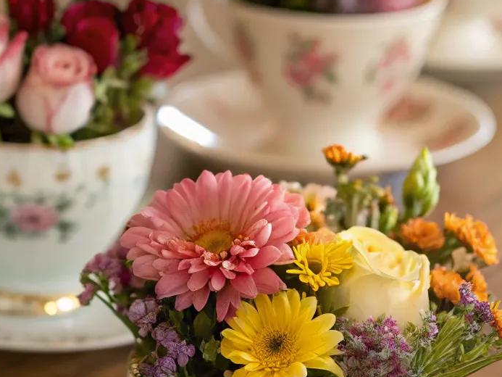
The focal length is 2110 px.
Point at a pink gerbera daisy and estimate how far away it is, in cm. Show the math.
Location: (215, 238)
Opposite edges: (130, 259), (308, 216)
Size in pixels = sqrt((308 - 130)^2 + (259 - 216)^2) = 183 px
Physical size: about 5.1 cm
Depth = focal length * physical size / size in pixels = 2110 * 5.1 / 183 = 58.8 cm
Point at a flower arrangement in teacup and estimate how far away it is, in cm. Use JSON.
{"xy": [21, 122], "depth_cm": 78.0}
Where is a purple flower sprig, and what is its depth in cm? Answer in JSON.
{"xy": [377, 357], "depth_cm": 57.4}
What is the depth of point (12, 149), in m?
0.772
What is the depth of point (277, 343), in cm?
57.3
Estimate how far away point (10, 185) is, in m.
0.777
